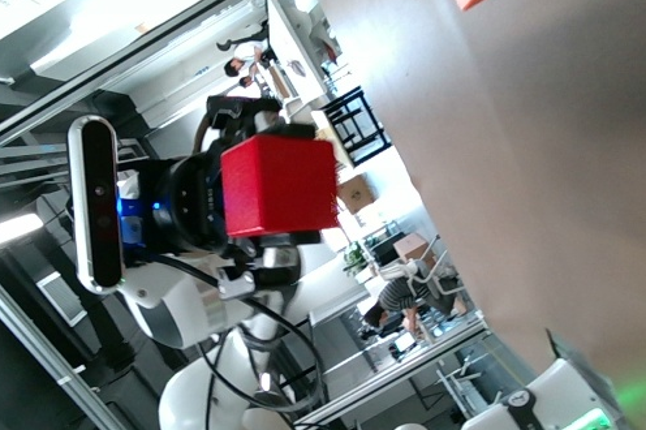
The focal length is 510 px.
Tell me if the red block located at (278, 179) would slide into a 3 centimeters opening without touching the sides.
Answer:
nope
